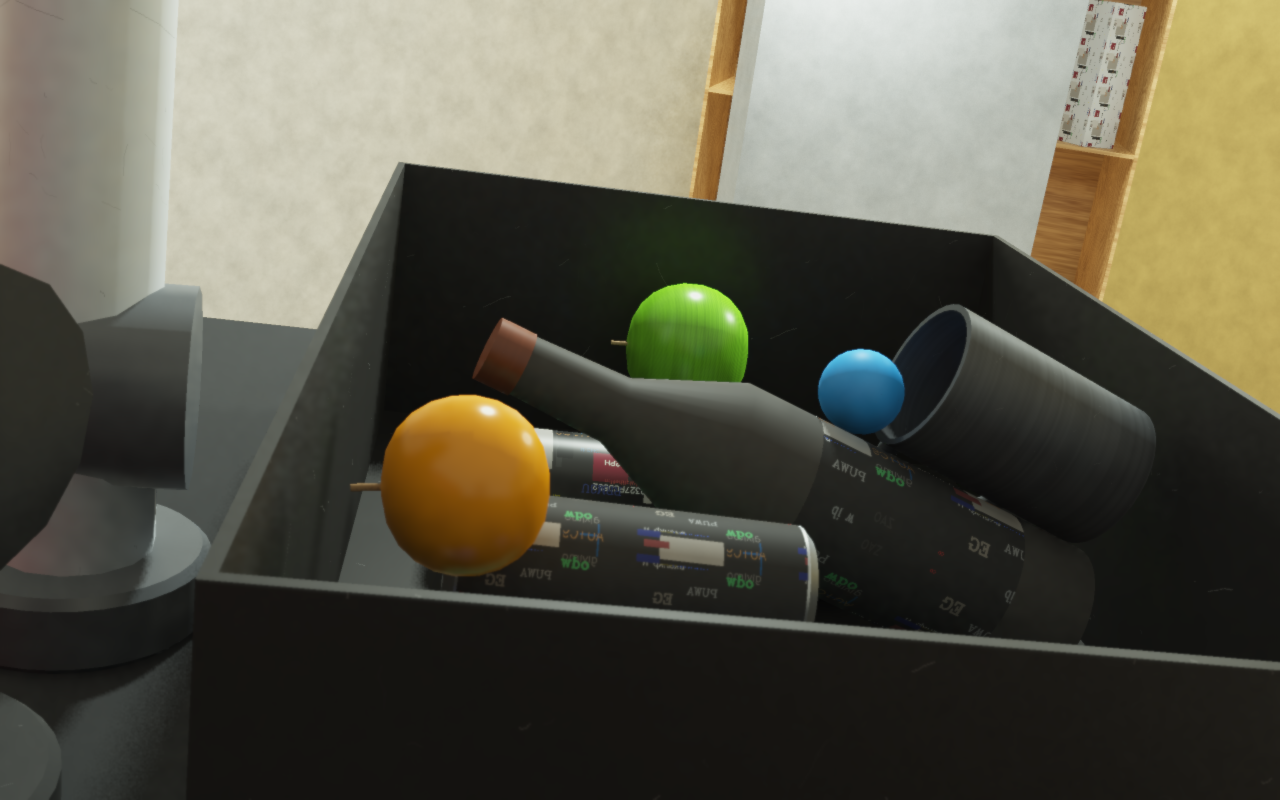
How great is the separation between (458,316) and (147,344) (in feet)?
1.183

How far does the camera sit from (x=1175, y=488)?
2.167 feet

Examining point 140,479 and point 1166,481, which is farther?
point 1166,481

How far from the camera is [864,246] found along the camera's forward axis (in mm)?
923

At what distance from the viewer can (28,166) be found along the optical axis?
1.808 ft

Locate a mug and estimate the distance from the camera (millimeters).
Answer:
(1018,427), 619 millimeters

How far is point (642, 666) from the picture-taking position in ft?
1.097

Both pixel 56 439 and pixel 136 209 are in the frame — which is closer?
pixel 56 439

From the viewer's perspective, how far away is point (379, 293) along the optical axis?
76.8 centimetres

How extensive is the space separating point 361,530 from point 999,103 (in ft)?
4.824

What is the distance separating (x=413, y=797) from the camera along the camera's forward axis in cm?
34.1

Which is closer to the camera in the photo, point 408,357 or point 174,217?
point 408,357

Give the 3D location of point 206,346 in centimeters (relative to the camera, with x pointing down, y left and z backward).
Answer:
(-3.9, 31.8, -101.7)

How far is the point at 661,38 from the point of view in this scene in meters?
3.695

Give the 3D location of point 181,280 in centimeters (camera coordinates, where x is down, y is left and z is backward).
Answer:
(-27.5, 105.6, -319.1)

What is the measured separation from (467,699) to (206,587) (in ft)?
0.219

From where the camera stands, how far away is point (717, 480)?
603 millimetres

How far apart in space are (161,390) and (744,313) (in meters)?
0.456
